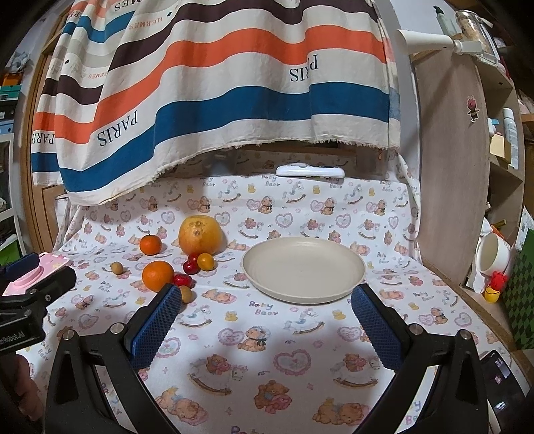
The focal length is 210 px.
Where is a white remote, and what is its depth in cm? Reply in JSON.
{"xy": [295, 169], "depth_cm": 39.9}
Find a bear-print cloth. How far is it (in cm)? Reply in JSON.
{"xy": [243, 359], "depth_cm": 17.0}
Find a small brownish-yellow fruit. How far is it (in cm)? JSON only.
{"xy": [117, 268], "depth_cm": 28.9}
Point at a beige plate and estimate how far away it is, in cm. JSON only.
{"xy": [297, 270], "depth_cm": 32.6}
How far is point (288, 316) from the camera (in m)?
0.233
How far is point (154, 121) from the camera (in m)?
0.320
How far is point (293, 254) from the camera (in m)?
0.376
